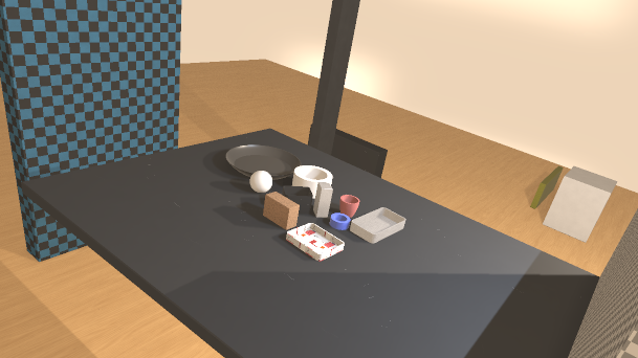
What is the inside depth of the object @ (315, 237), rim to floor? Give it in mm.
roughly 14 mm
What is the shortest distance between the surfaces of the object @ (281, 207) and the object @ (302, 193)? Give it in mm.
roughly 19 mm
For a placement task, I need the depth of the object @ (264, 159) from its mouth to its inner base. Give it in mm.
roughly 22 mm
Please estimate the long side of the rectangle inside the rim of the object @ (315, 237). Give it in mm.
roughly 101 mm
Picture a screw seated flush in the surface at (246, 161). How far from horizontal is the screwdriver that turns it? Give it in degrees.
roughly 89 deg
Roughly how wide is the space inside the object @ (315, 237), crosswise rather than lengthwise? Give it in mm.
roughly 79 mm
